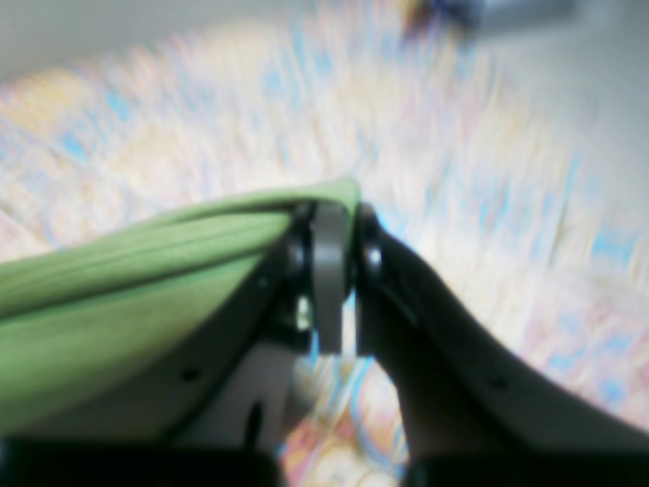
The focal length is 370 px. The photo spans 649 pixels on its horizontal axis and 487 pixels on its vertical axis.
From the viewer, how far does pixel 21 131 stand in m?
0.447

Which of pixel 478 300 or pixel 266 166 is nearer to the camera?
pixel 478 300

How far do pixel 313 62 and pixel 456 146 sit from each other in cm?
20.1

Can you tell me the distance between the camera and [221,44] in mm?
472

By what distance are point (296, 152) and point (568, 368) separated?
28.9 cm

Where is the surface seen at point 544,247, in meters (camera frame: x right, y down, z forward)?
(0.172, 0.003, 0.281)

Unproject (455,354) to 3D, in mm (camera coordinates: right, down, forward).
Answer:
(22, 19, 62)

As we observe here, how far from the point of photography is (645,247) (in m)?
0.268

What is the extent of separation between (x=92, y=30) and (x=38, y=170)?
0.187 m

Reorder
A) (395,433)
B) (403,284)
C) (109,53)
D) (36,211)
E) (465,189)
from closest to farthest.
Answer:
(403,284), (395,433), (465,189), (36,211), (109,53)

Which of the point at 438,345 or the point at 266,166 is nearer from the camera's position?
the point at 438,345

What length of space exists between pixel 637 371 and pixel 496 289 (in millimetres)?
99

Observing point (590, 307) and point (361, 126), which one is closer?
point (590, 307)

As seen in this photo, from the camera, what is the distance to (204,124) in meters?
0.407

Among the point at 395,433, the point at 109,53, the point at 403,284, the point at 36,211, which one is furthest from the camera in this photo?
the point at 109,53

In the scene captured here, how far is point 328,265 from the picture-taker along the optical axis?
0.307ft

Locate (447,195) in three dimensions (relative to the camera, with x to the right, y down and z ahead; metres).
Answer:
(0.108, -0.042, 0.318)

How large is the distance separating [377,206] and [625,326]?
201 mm

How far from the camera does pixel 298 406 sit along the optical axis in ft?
0.852

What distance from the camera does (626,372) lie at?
0.762 feet

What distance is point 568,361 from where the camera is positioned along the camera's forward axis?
241 mm

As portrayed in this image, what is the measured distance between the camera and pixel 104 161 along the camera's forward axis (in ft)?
1.324

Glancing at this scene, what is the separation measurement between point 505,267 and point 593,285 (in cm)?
6.2
